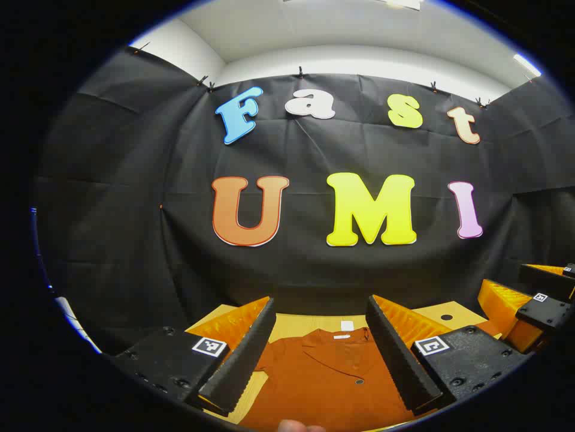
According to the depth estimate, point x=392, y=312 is 100 millimetres from the camera.
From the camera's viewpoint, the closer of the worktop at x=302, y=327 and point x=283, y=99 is the worktop at x=302, y=327.
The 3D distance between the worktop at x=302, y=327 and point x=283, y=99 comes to 1131 millimetres.
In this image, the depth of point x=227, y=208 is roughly 743 millimetres.
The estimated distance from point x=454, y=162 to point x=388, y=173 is 389 millimetres.
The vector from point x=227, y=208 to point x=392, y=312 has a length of 721 millimetres.
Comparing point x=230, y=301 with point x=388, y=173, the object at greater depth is point x=230, y=301.
